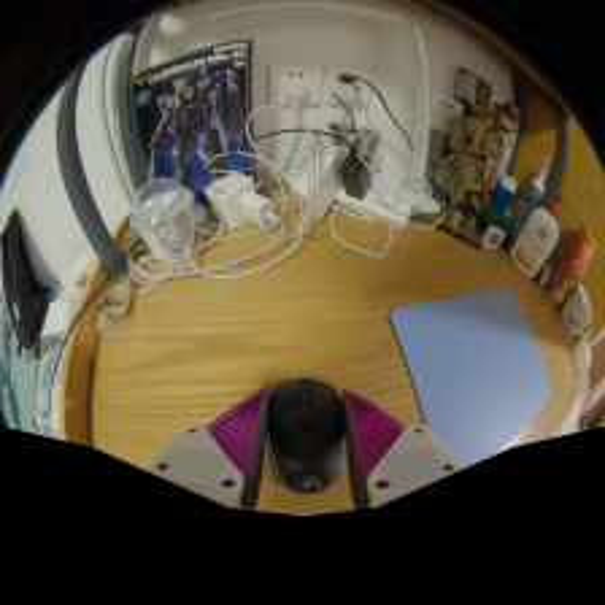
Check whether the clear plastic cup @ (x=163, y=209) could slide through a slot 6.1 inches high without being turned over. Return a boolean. True
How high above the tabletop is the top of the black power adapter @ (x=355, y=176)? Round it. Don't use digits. Four inches
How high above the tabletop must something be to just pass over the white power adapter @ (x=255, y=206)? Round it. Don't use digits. Two inches
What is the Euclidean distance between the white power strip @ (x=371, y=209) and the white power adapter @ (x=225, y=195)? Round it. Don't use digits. Nine inches
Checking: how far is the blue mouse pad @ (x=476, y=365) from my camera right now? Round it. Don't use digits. Eight inches
